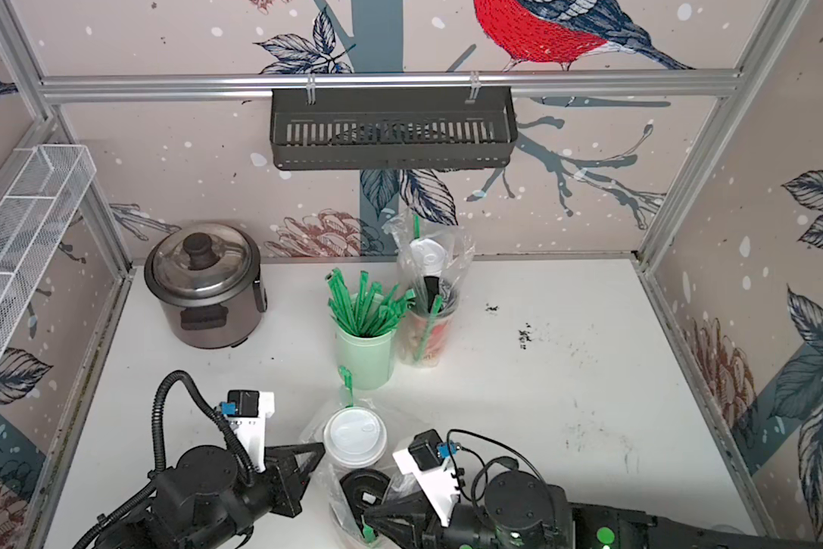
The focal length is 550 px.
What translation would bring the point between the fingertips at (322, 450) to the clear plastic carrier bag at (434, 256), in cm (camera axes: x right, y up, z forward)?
18.4, 27.5, 28.6
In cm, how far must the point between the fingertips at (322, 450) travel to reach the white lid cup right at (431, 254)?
44.0
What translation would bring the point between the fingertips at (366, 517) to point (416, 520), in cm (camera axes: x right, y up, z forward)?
5.1, 1.8, -5.5
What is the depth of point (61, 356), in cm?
114.1
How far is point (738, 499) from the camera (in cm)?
89.2
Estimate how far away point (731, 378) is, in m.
0.99
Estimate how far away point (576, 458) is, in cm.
93.9
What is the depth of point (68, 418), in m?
1.05
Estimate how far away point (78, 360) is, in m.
1.14
